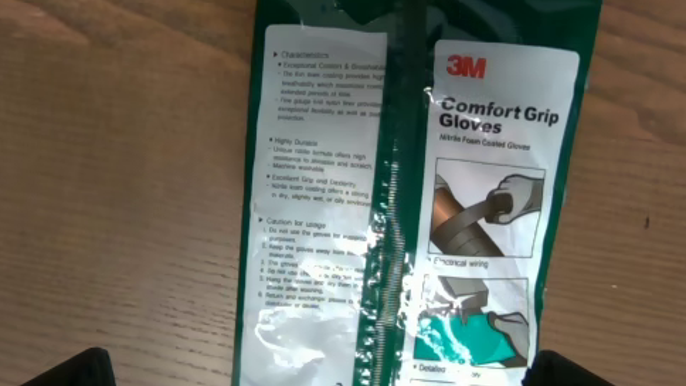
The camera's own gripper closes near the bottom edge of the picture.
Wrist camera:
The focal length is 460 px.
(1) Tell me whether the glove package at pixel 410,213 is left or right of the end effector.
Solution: right
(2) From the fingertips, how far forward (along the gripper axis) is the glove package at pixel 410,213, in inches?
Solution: 3.8in
